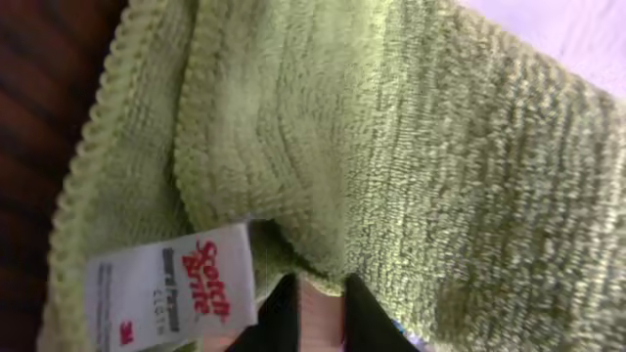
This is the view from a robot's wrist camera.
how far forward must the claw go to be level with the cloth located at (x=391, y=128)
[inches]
1.2

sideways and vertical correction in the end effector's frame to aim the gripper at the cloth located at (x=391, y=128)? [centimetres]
2.6 to the right, then 4.0 up

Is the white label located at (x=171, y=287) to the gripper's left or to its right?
left

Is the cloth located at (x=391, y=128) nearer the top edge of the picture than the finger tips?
yes

